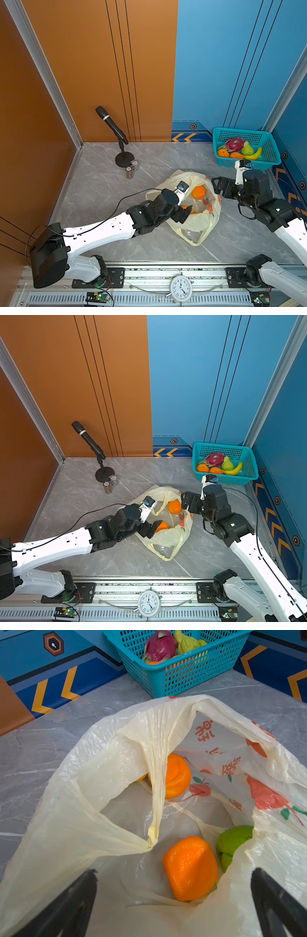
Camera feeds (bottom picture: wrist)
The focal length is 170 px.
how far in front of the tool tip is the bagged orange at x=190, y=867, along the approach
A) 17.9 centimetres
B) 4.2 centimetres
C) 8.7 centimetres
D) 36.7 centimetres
C) 8.7 centimetres
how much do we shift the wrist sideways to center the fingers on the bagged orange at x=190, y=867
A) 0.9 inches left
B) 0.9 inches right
B) 0.9 inches right
